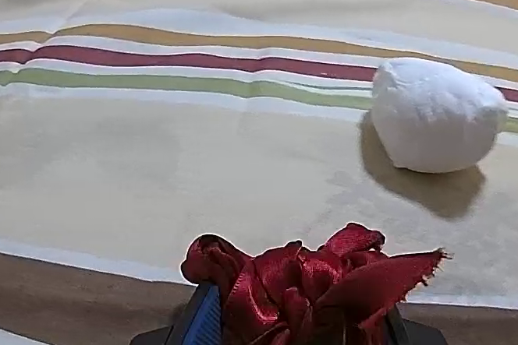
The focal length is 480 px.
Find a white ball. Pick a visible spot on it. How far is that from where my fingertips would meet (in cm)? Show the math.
Where the fingertips would meet: at (285, 297), depth ≈ 13.1 cm
White ball: at (437, 117), depth ≈ 16.1 cm
Forward = object depth - fingertip depth = 16.1 - 13.1 = 3.0 cm
Right of the fingertips ≈ 5.3 cm
Down from the fingertips ≈ -5.4 cm
Total distance = √(forward² + right² + down²) = √(3.0² + 5.3² + (-5.4)²) = 8.1 cm
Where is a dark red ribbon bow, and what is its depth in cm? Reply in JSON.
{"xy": [285, 293], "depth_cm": 11.2}
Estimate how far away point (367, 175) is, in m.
0.18
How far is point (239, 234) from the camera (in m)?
0.16
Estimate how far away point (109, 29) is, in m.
0.25
